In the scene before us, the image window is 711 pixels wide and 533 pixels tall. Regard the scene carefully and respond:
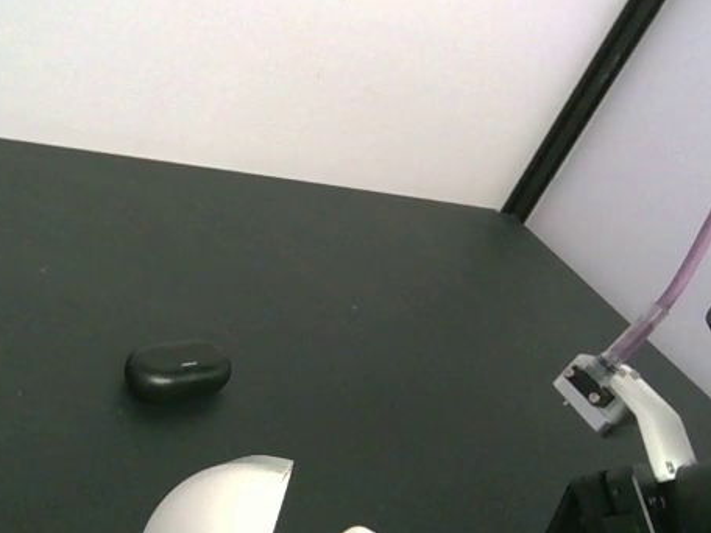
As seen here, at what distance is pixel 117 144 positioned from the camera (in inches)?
25.50

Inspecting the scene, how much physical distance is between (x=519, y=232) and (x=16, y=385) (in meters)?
0.685

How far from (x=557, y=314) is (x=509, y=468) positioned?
0.290 m

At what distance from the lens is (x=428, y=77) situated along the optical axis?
780mm

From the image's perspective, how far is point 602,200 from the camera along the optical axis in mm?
881

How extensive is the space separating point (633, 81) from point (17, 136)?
706mm

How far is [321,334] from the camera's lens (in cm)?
52.3

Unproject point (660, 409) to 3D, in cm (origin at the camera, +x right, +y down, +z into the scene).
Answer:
(15.5, 7.3, 34.6)

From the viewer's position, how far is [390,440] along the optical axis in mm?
453

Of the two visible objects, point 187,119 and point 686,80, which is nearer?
point 187,119

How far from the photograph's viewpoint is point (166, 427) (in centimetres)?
38.1

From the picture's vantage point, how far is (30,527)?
0.978ft

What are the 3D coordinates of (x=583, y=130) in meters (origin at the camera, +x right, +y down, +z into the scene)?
(0.301, -0.179, 0.916)

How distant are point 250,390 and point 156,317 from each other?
8.4 cm

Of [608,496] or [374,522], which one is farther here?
[374,522]

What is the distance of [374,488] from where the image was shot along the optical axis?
41.0 cm

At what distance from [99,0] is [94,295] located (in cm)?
26.8

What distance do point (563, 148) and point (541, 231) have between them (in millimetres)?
115

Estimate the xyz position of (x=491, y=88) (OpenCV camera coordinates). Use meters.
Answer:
(0.164, -0.214, 0.835)

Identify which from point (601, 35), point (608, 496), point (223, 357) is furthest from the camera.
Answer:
point (601, 35)

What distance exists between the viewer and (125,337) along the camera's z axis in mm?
430

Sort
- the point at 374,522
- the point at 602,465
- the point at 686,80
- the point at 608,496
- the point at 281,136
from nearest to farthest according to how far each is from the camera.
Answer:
the point at 608,496, the point at 374,522, the point at 602,465, the point at 281,136, the point at 686,80

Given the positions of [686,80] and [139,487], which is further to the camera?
[686,80]
